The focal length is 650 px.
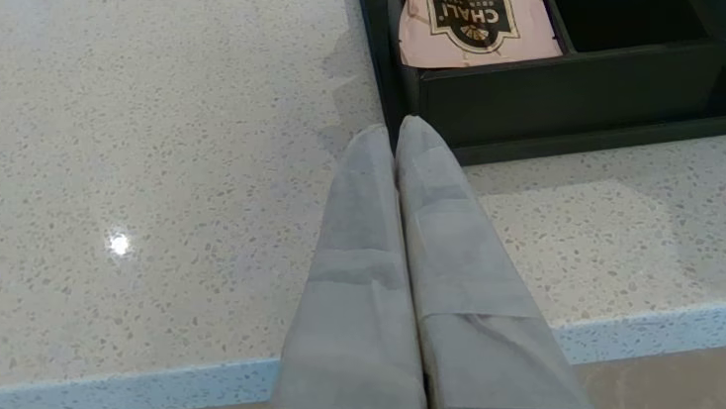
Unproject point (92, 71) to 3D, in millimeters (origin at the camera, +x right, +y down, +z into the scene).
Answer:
(-204, -99, 470)

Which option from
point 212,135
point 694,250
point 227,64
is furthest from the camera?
point 227,64

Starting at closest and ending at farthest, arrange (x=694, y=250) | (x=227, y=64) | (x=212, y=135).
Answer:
(x=694, y=250), (x=212, y=135), (x=227, y=64)

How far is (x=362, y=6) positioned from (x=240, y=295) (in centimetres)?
26.9

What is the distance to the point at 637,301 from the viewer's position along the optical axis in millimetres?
314

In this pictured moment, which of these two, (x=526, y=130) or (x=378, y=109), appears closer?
(x=526, y=130)

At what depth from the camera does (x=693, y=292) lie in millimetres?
316

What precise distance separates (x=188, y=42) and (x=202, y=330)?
0.263 meters

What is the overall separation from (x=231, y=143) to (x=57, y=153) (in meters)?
0.115

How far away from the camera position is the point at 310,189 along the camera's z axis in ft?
1.229

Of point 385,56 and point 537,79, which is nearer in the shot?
point 537,79

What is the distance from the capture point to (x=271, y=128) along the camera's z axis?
0.415 metres

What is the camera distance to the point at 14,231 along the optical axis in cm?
36.5

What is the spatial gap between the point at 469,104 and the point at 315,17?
205mm

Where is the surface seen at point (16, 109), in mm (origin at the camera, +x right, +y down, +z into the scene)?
(-247, -68, 443)

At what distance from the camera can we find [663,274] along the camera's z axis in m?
0.324

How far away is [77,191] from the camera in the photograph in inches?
15.11

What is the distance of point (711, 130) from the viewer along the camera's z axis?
0.383 m

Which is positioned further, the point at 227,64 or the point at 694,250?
the point at 227,64

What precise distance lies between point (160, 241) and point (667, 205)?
0.276m

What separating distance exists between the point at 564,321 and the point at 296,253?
0.138 meters

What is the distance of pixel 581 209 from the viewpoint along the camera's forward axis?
13.93 inches

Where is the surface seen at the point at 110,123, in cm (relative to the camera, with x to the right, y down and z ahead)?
(-17.2, -5.5, 42.7)
